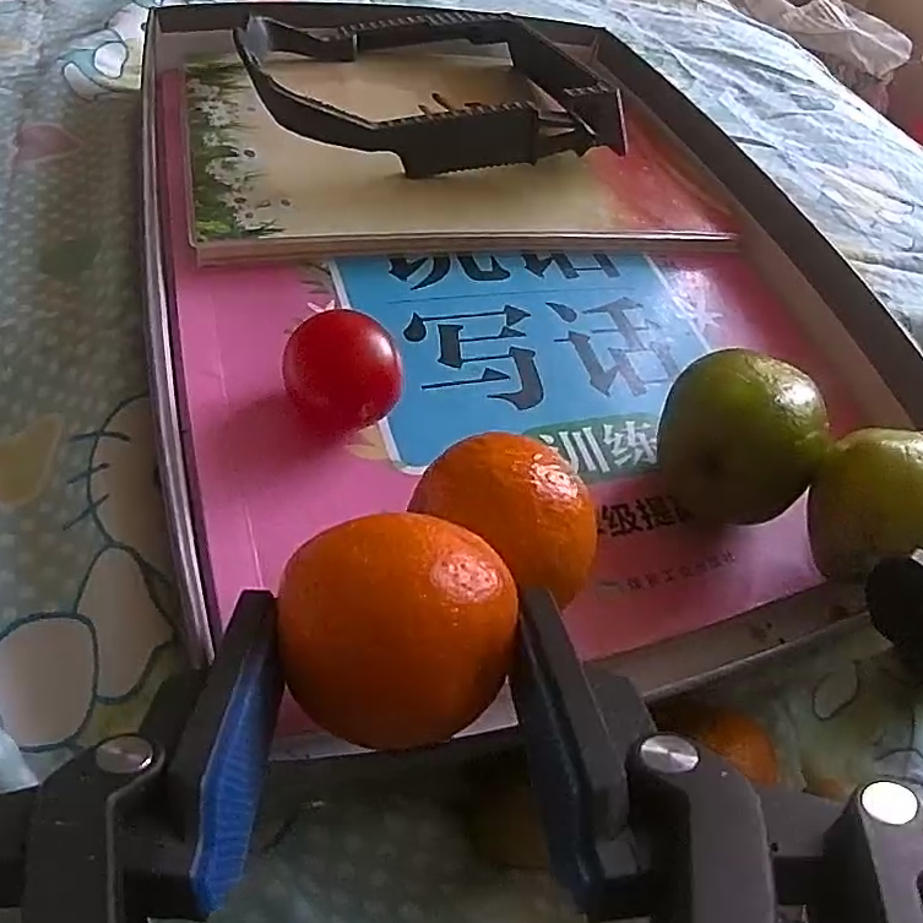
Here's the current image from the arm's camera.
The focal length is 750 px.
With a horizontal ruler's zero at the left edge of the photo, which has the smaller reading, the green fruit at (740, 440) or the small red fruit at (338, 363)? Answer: The small red fruit.
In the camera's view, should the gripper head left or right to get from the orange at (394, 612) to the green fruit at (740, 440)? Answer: Right.
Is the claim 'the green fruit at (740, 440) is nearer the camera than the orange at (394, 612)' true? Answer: No.
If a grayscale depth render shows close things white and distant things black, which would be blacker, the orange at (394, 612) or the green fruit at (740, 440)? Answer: The green fruit.
